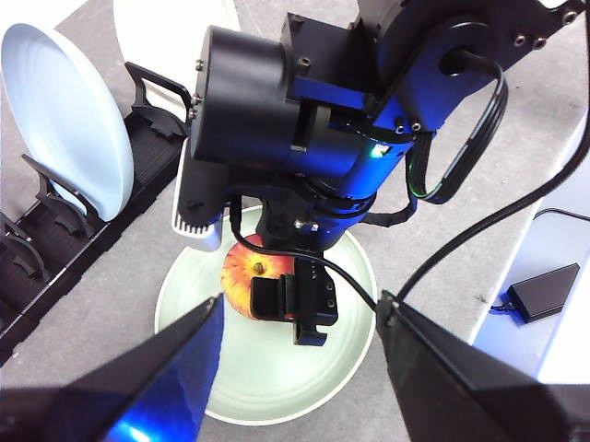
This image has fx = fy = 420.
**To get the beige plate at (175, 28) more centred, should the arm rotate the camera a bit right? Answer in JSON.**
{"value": "no"}

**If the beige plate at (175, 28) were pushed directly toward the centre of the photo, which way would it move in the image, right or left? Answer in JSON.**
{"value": "right"}

